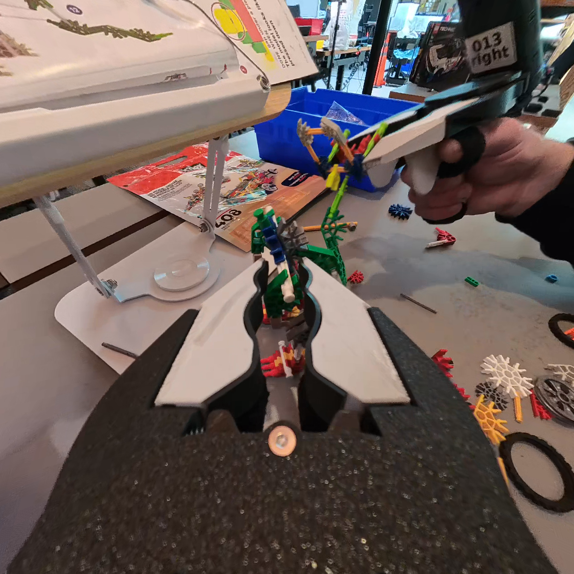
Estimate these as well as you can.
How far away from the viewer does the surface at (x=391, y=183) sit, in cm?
46.9 cm.
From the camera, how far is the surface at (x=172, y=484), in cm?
4.5 cm.
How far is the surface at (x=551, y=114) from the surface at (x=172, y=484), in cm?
174.7 cm.
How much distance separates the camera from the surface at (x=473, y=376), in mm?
218 mm.
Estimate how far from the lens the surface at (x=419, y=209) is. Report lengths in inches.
10.8 in.
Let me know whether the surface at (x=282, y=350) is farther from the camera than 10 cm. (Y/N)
Y.
